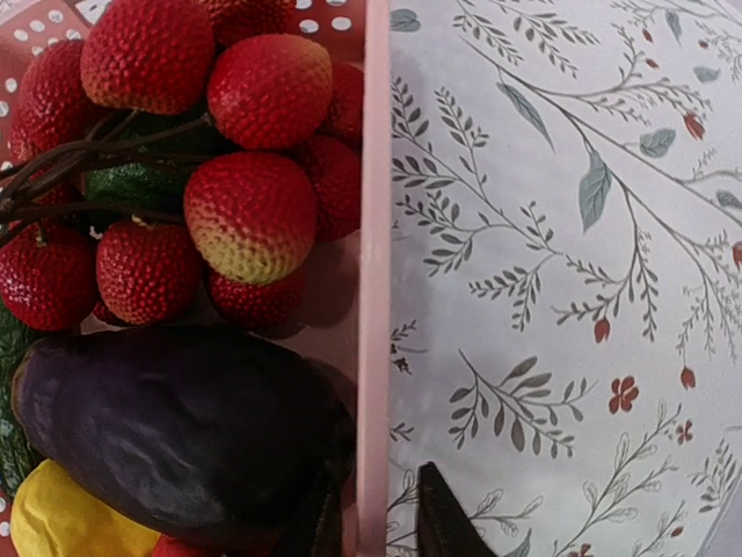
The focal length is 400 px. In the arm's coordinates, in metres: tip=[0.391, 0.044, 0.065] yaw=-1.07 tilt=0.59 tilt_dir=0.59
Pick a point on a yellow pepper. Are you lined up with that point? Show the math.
Yellow pepper: at (75, 516)
Spot straight below the gripper: (378, 478)
Error right in the image ≈ -0.114 m
Error up in the image ≈ -0.033 m
Image right, in the arm's axes = (cos(yaw), sin(yaw)) = (cos(-1.07), sin(-1.07)) = (0.480, -0.877)
Image up, in the arm's axes = (-sin(yaw), cos(yaw)) = (0.877, 0.480)
Move = error right * image right + error up * image up = -0.114 * (0.480, -0.877) + (-0.033) * (0.877, 0.480) = (-0.084, 0.084) m
New position = tip + move = (0.391, 0.044) + (-0.084, 0.084) = (0.307, 0.128) m
Length of the move = sqrt((-0.084)^2 + 0.084^2) = 0.119 m
Lined up (within 0.02 m)? 0.119 >= 0.02, so no
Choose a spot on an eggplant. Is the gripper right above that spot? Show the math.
Eggplant: at (202, 429)
Spot straight below the gripper: (378, 478)
Error right in the image ≈ -0.041 m
Error up in the image ≈ 0.015 m
Image right, in the arm's axes = (cos(yaw), sin(yaw)) = (cos(-1.07), sin(-1.07)) = (0.480, -0.877)
Image up, in the arm's axes = (-sin(yaw), cos(yaw)) = (0.877, 0.480)
Move = error right * image right + error up * image up = -0.041 * (0.480, -0.877) + 0.015 * (0.877, 0.480) = (-0.007, 0.043) m
New position = tip + move = (0.391, 0.044) + (-0.007, 0.043) = (0.384, 0.087) m
Length of the move = sqrt((-0.007)^2 + 0.043^2) = 0.044 m
Lined up (within 0.02 m)? 0.044 >= 0.02, so no
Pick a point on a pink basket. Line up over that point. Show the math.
Pink basket: at (341, 327)
Spot straight below the gripper: (378, 478)
Error right in the image ≈ -0.016 m
Error up in the image ≈ 0.040 m
Image right, in the arm's axes = (cos(yaw), sin(yaw)) = (cos(-1.07), sin(-1.07)) = (0.480, -0.877)
Image up, in the arm's axes = (-sin(yaw), cos(yaw)) = (0.877, 0.480)
Move = error right * image right + error up * image up = -0.016 * (0.480, -0.877) + 0.040 * (0.877, 0.480) = (0.027, 0.033) m
New position = tip + move = (0.391, 0.044) + (0.027, 0.033) = (0.418, 0.077) m
Length of the move = sqrt(0.027^2 + 0.033^2) = 0.043 m
Lined up before moving (within 0.02 m)? 0.043 >= 0.02, so no
